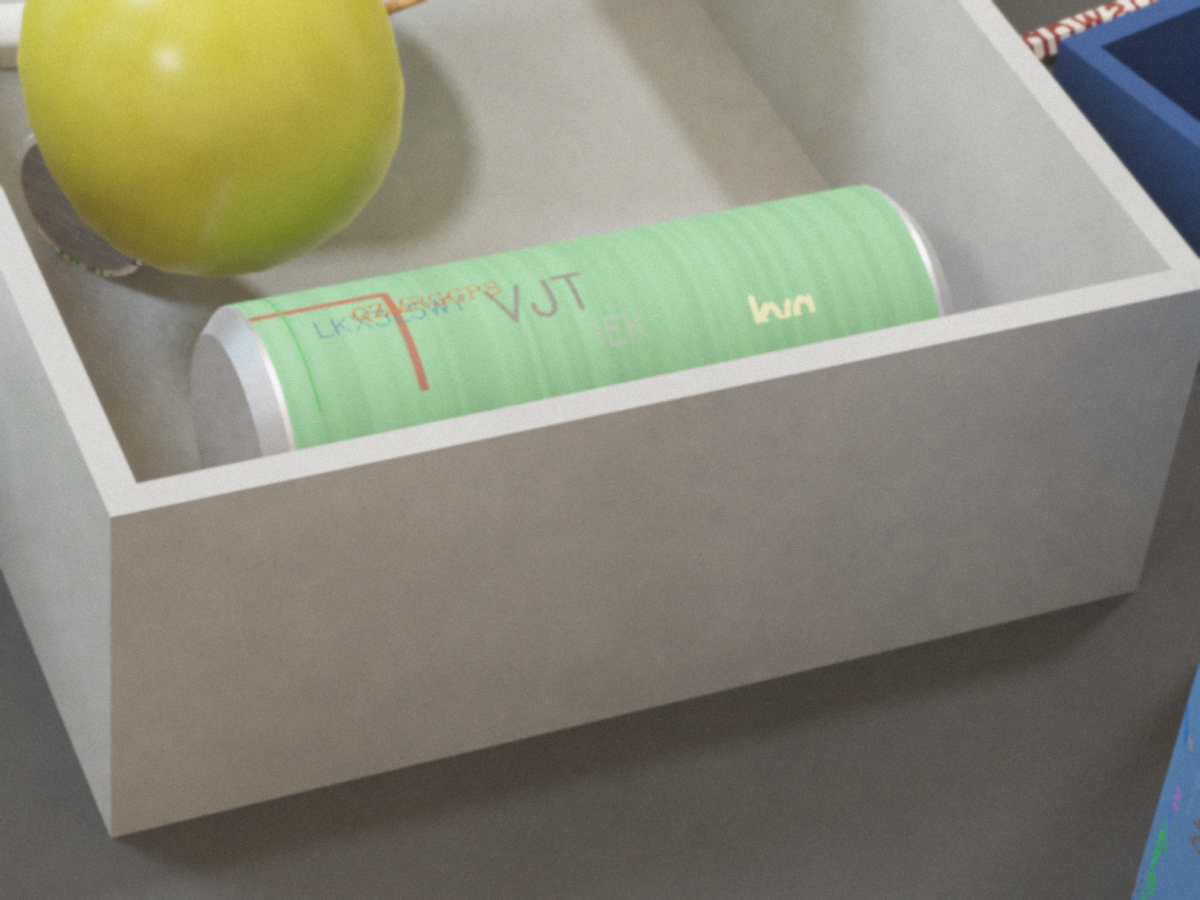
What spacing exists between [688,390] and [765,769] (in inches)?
3.12

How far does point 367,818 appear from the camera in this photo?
0.615m

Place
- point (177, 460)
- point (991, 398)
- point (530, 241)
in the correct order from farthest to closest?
point (530, 241)
point (177, 460)
point (991, 398)

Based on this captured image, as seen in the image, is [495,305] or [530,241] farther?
[530,241]

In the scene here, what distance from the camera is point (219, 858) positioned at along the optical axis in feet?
1.985

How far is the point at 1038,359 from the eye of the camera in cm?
61.9

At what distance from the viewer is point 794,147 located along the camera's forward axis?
2.499 feet

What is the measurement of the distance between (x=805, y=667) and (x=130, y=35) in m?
0.165

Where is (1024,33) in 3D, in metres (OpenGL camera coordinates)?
(0.096, 0.094, -0.806)

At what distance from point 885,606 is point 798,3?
0.158 meters

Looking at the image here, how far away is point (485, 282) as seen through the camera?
0.637 metres

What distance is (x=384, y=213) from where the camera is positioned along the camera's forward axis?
0.733 metres

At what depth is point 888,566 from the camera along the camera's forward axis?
640 millimetres

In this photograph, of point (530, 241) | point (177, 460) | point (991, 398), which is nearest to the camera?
point (991, 398)

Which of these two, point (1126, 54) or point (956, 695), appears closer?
point (956, 695)

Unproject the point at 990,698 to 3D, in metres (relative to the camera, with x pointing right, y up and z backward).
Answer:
(0.071, -0.045, -0.650)

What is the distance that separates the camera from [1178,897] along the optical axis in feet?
1.845

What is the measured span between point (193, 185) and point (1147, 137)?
0.682 feet

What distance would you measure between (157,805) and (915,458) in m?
0.143

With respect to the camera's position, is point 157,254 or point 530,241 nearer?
point 157,254

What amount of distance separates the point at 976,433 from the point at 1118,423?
30 mm

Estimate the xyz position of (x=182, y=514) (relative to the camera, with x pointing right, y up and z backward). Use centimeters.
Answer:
(-6.5, -1.0, -56.2)

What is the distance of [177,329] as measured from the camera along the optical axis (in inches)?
27.56
